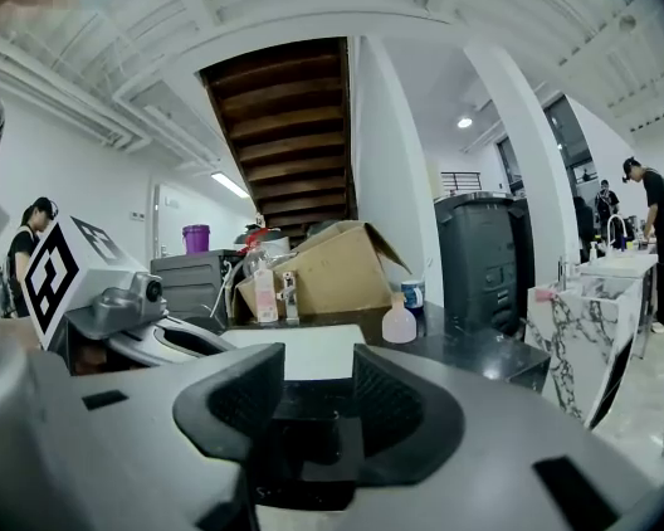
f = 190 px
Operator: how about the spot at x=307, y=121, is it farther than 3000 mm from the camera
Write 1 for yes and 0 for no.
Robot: 0
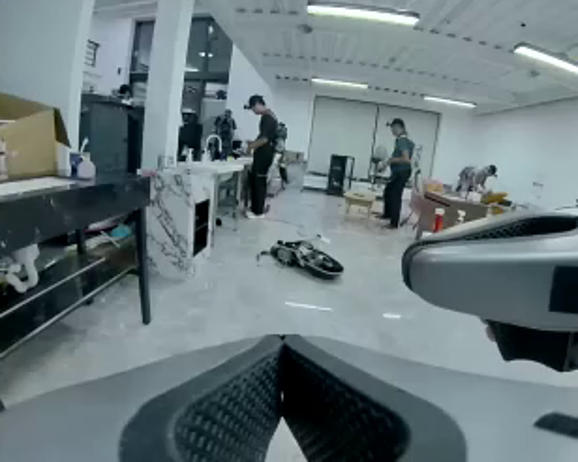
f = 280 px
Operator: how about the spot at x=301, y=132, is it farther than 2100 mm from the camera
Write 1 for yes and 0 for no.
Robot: 1
